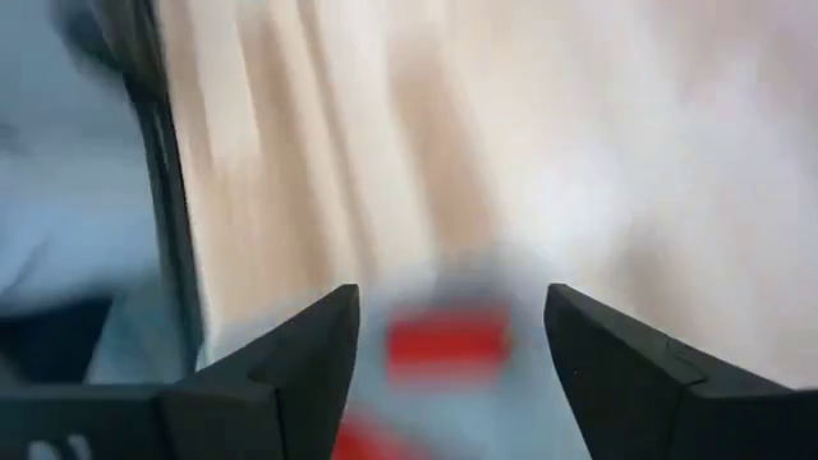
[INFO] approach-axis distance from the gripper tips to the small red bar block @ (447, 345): 0.088 m
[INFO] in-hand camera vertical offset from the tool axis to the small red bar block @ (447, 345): down 0.076 m
